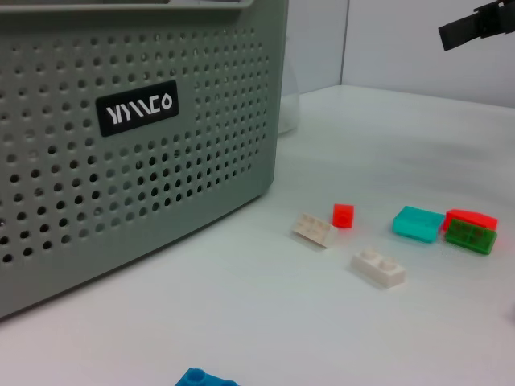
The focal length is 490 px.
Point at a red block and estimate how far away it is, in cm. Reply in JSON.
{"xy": [344, 212], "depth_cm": 37.8}
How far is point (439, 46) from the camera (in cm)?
85.2
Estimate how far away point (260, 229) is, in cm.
37.7
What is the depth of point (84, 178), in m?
0.267
